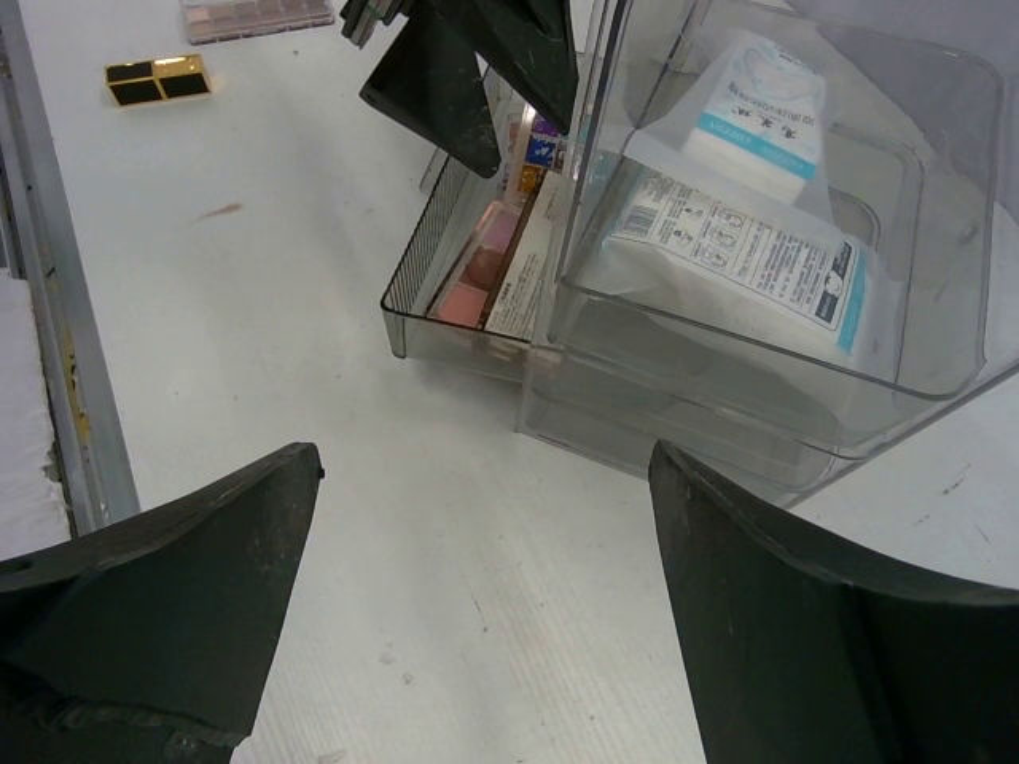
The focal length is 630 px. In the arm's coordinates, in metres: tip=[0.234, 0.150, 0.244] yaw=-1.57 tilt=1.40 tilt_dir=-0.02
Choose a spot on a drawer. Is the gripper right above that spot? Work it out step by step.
Drawer: at (414, 271)
Where the gripper would land: (460, 621)
Offset right in the image ≈ -0.036 m
Offset up in the image ≈ 0.173 m
Image right, in the arm's axes = (cos(yaw), sin(yaw)) = (cos(-1.57), sin(-1.57)) = (0.001, -1.000)
Image up, in the arm's axes = (-sin(yaw), cos(yaw)) = (1.000, 0.001)
Move = offset right × image right + offset up × image up = -0.036 × (0.001, -1.000) + 0.173 × (1.000, 0.001) = (0.173, 0.036) m
Target = tip + move = (0.234, 0.150) + (0.173, 0.036) = (0.407, 0.186) m
Distance to move = √(0.173² + 0.036²) = 0.177 m
Lined up (within 0.02 m)? 0.177 ≥ 0.02, so no
